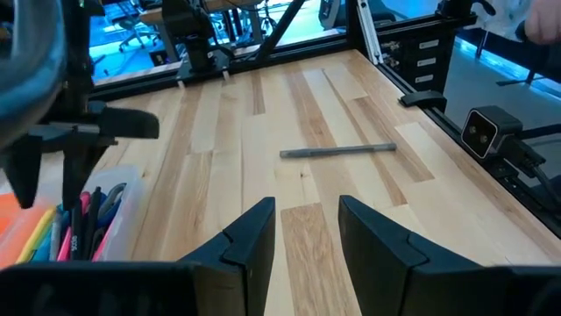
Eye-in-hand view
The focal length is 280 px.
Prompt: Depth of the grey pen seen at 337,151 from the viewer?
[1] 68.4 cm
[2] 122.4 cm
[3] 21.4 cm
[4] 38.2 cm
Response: 4

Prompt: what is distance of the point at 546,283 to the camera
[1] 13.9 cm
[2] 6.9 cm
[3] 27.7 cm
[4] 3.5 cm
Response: 4

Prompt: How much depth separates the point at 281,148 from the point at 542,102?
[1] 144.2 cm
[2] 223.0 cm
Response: 1

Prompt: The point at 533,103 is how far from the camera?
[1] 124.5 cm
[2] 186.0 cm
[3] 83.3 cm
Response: 2

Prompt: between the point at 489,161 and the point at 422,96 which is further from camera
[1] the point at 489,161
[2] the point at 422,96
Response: 2

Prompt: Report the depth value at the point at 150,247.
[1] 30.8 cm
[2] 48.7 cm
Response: 1

